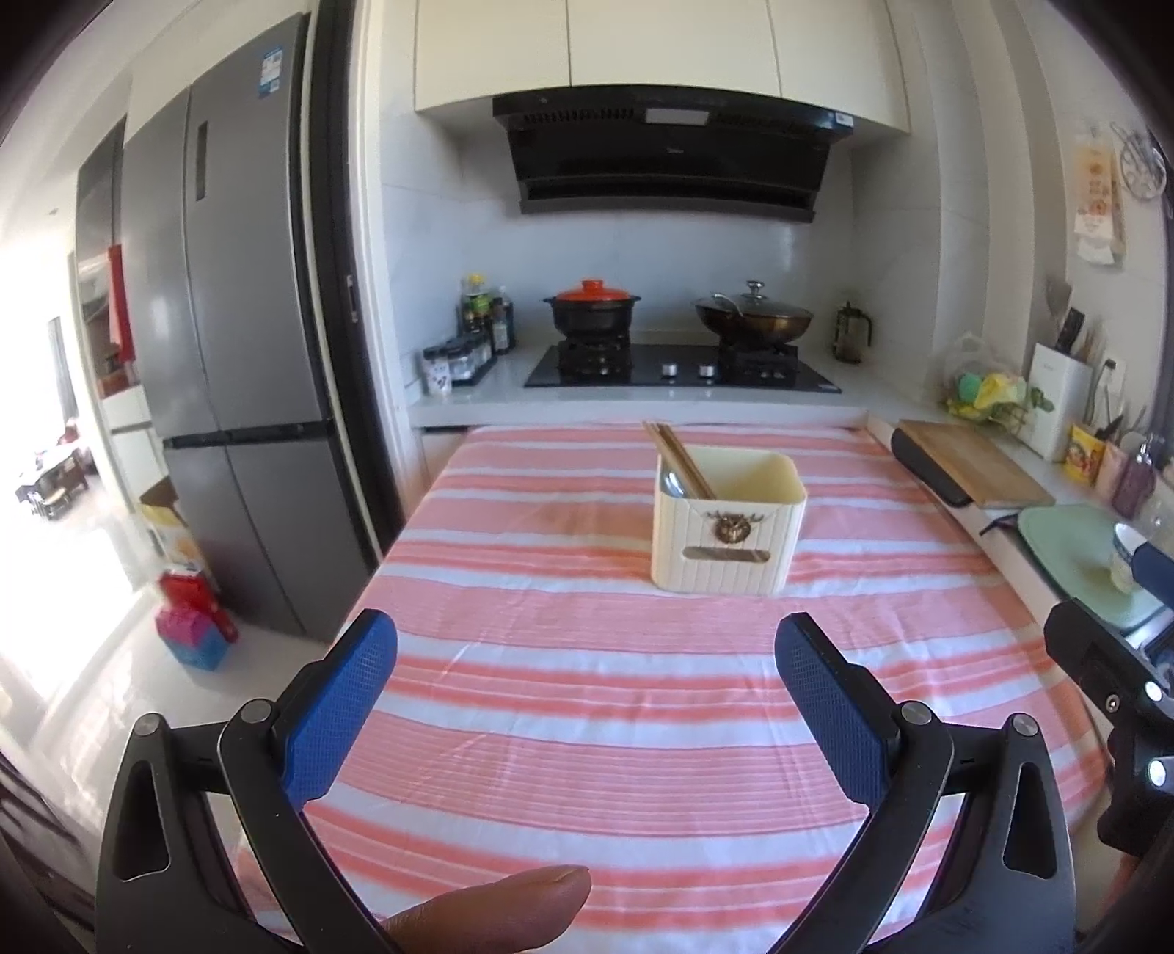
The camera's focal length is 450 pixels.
### Before I do anything, I need to know how wide the red-lidded pot at (x=593, y=310) is. Measure in cm. A rough figure will do.
20 centimetres.

### In three-dimensional space, how far apart are the red-lidded pot at (x=593, y=310) and the fridge at (x=226, y=319) in cm? A rough figure will do.
93 centimetres.

### Tell me how far into the scene the fridge at (x=226, y=319) sits, measured from the camera. Measure in cm. A rough figure will do.
79 centimetres.

